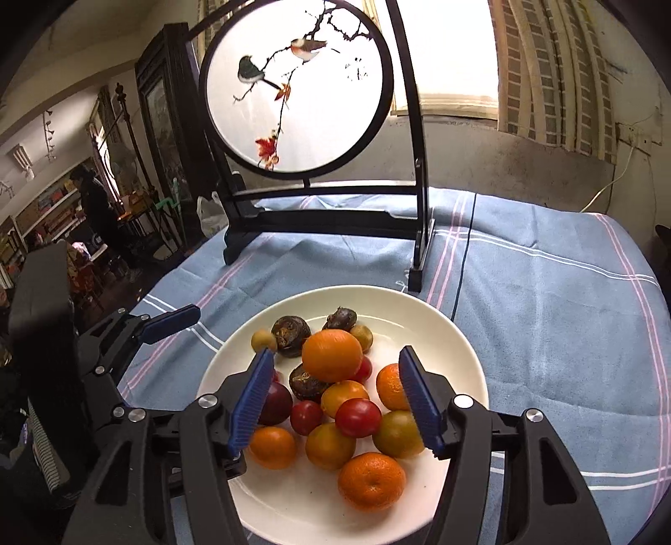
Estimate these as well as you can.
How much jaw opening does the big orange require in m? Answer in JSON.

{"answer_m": 0.047}

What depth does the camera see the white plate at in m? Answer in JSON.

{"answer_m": 0.203}

